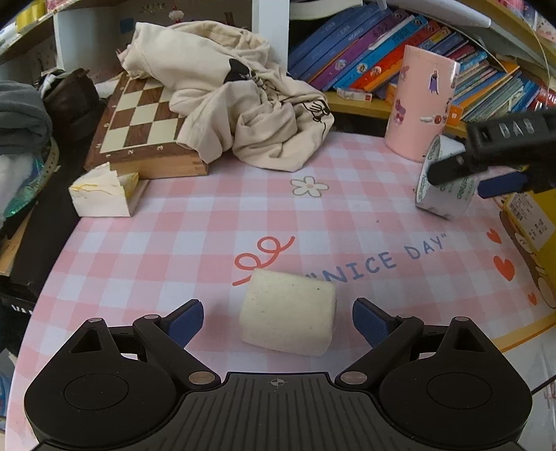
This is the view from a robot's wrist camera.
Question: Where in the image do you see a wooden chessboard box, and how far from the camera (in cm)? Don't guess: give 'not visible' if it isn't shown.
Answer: [139, 128], 23.8 centimeters

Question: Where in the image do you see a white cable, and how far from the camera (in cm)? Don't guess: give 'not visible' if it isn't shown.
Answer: not visible

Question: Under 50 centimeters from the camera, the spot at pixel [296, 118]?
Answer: Yes

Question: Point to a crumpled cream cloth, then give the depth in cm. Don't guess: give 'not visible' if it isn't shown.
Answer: [243, 101], 24.9 centimeters

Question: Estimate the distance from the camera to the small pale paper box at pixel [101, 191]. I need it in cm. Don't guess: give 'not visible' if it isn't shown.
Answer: 20.7

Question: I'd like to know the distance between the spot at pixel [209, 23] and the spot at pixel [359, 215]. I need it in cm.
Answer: 30.8

